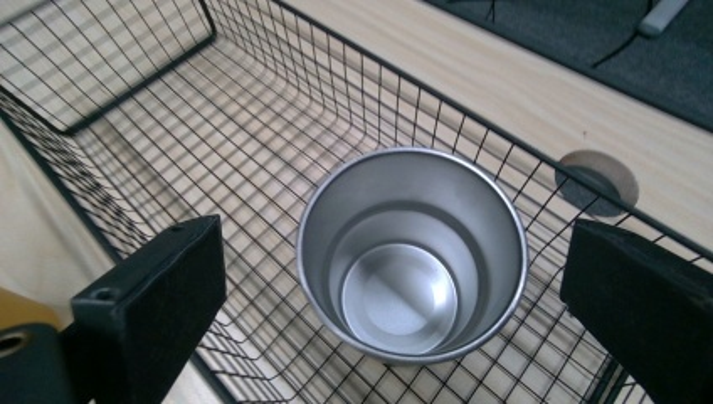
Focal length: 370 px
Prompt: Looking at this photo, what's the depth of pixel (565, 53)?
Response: 47.5 in

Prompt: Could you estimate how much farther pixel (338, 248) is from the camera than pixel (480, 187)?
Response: 1.3 in

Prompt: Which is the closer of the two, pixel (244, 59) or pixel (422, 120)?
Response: Pixel (422, 120)

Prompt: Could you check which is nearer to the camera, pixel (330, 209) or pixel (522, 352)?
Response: Pixel (330, 209)

